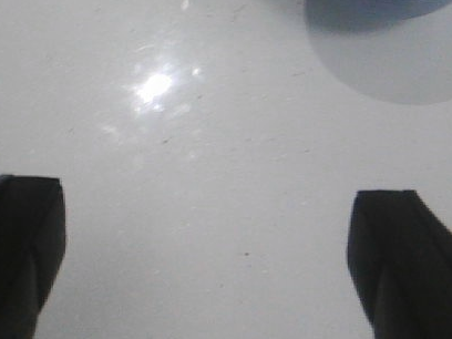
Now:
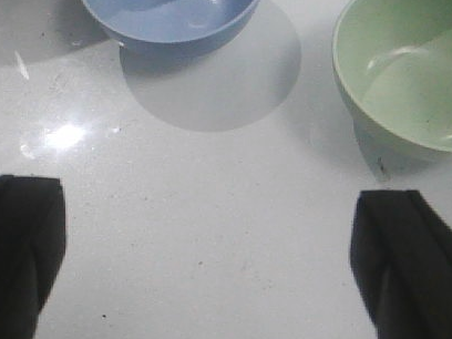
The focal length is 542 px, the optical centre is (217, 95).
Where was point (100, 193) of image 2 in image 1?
[262, 130]
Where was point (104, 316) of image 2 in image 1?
[244, 250]
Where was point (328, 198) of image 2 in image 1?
out of view
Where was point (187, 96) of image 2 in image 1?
[370, 59]
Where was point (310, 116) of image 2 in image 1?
out of view
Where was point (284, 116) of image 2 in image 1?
out of view
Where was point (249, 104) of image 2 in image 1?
[437, 85]
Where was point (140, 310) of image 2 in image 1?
[281, 256]
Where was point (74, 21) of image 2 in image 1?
out of view
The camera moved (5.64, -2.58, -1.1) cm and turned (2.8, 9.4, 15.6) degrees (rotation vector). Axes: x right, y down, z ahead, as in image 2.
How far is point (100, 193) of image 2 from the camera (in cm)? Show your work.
Same point in image 1: (262, 130)
Lens distortion: small
With the camera's turn undone = (262, 130) rotated by (-2.8, -9.4, -15.6) degrees = (185, 155)
Parallax in x = 185 - 100 = 85 px
Pixels from centre = 185 - 217 = -32 px
Depth = (focal length * move right - pixels from centre * move ahead) / parallax = (542 * 5.64 - (-32) * (-1.1)) / 85 = (3056.88 - 35.2) / 85 = 3021.68 / 85 = 35.5 cm
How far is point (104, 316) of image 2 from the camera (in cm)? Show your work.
Same point in image 1: (244, 250)
Lens distortion: small
With the camera's turn undone = (244, 250) rotated by (-2.8, -9.4, -15.6) degrees = (201, 278)
Parallax in x = 201 - 104 = 97 px
Pixels from centre = 201 - 217 = -16 px
Depth = (focal length * move right - pixels from centre * move ahead) / parallax = (542 * 5.64 - (-16) * (-1.1)) / 97 = (3056.88 - 17.6) / 97 = 3039.28 / 97 = 31.3 cm
